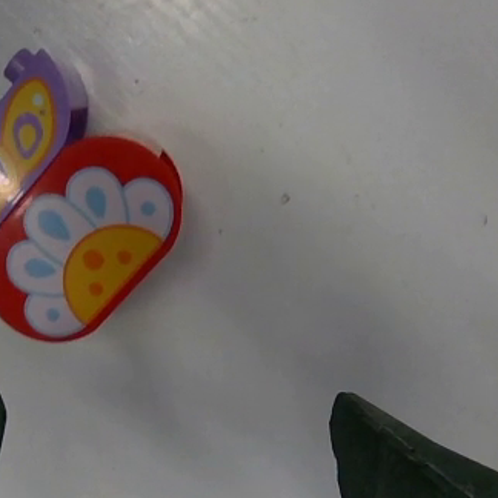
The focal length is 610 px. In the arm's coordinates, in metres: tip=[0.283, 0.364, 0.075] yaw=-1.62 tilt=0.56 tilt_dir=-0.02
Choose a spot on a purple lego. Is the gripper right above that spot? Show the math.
Purple lego: pixel (25, 128)
Spot straight below the gripper: (174, 330)
Offset right in the image ≈ -0.036 m
Offset up in the image ≈ 0.065 m
Image right, in the arm's axes = (cos(yaw), sin(yaw)) = (cos(-1.62), sin(-1.62)) = (-0.049, -0.999)
Image up, in the arm's axes = (-sin(yaw), cos(yaw)) = (0.999, -0.049)
Move = offset right * image right + offset up * image up = -0.036 * (-0.049, -0.999) + 0.065 * (0.999, -0.049) = (0.067, 0.033) m
New position = tip + move = (0.283, 0.364) + (0.067, 0.033) = (0.350, 0.397) m
Distance to move = sqrt(0.067^2 + 0.033^2) = 0.075 m
Lined up (within 0.02 m)? 0.075 >= 0.02, so no
